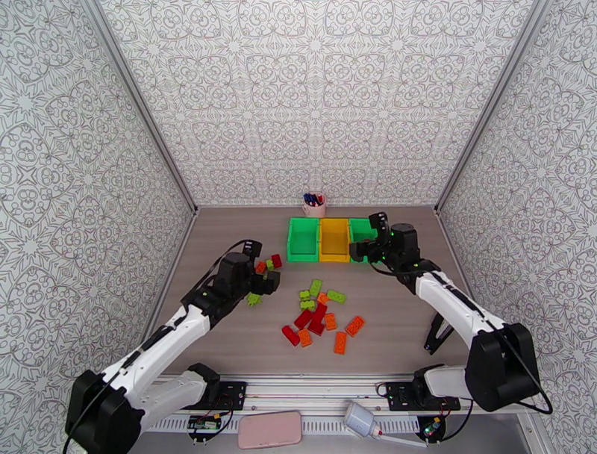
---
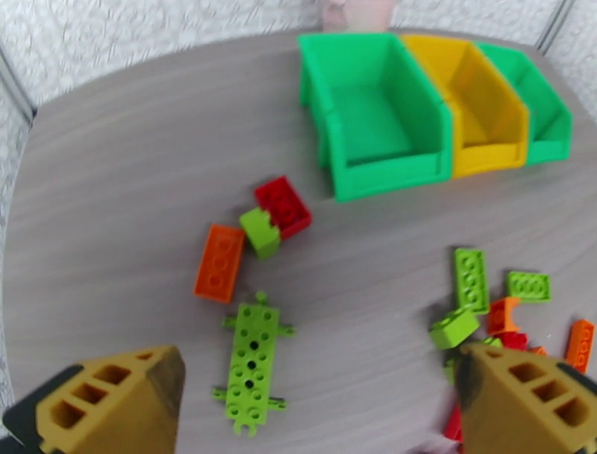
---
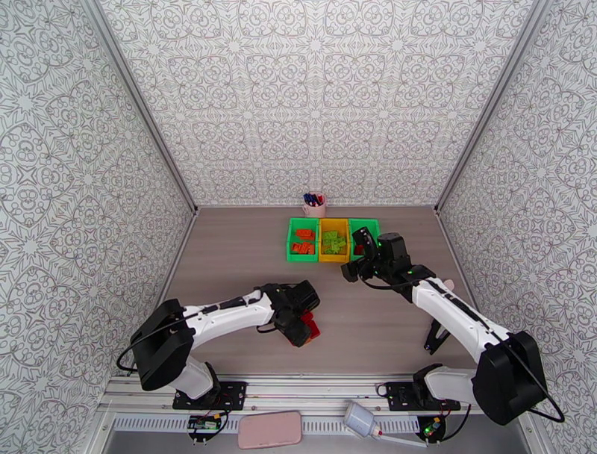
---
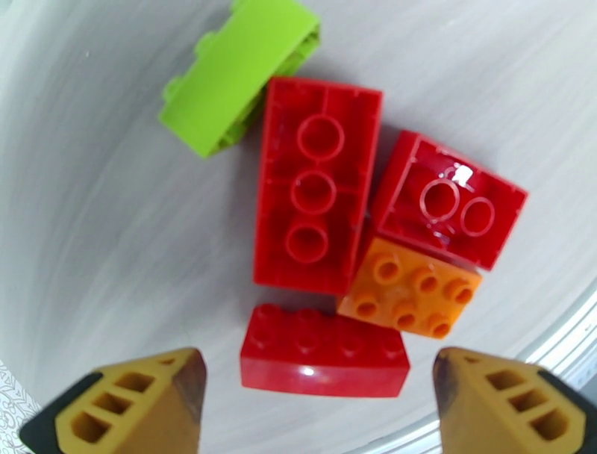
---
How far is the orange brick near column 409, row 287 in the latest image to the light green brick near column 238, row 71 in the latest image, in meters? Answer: 0.085 m
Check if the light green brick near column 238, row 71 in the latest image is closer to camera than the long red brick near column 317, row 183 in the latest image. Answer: yep
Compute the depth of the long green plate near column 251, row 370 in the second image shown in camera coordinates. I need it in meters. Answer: 0.217 m
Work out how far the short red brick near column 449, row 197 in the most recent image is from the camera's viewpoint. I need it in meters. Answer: 0.091 m
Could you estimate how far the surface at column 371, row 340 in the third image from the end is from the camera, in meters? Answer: 0.247 m
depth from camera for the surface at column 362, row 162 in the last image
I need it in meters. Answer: 0.089 m
